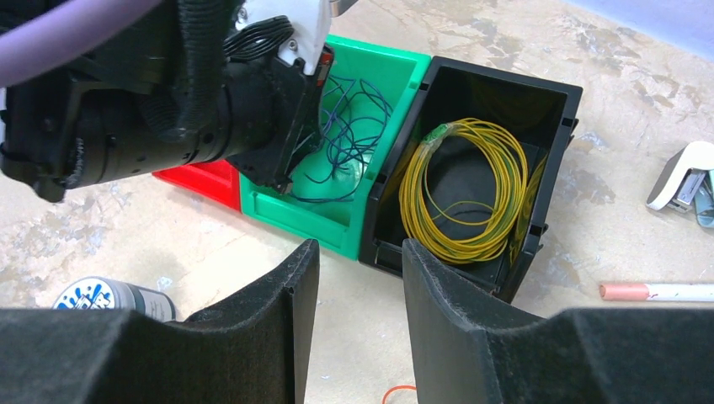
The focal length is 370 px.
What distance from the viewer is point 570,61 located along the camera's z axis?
37.8 centimetres

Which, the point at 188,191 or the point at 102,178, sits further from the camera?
the point at 188,191

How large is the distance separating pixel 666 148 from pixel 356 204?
286 millimetres

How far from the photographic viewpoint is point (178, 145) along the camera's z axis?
16.3 cm

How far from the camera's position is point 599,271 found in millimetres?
296

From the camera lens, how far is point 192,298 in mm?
351

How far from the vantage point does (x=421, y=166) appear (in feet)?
0.992

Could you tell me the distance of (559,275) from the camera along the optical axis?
30.0 centimetres

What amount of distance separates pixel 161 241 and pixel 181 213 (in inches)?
1.37

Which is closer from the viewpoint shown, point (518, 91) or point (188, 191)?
point (518, 91)

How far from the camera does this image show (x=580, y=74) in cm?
37.0

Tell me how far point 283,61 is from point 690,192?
1.060 ft

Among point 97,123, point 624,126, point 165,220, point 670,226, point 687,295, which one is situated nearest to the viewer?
point 97,123

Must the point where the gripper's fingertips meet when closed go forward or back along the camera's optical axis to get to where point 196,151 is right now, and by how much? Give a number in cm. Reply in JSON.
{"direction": "forward", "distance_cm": 2.6}

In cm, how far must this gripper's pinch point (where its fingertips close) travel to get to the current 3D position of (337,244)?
15.9

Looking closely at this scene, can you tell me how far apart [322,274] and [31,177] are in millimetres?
226

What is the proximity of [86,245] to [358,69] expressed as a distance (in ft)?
1.147

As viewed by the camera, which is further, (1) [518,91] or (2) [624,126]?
(2) [624,126]

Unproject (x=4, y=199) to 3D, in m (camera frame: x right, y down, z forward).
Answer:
(-0.442, -0.011, 0.445)

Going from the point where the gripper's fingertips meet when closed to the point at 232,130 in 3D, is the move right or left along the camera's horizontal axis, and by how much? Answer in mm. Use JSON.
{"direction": "left", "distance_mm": 65}

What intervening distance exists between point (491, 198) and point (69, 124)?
30.1 centimetres

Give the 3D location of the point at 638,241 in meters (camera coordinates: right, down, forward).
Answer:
(0.227, 0.027, 0.299)

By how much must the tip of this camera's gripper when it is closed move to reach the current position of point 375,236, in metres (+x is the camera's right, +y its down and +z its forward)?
(0.010, 0.007, 0.137)

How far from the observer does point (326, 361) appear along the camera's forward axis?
1.007 ft

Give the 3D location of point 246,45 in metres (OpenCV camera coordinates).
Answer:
(-0.064, -0.088, 0.197)

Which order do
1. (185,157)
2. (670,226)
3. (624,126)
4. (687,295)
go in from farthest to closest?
(624,126), (670,226), (687,295), (185,157)

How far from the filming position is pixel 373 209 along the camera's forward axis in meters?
0.273
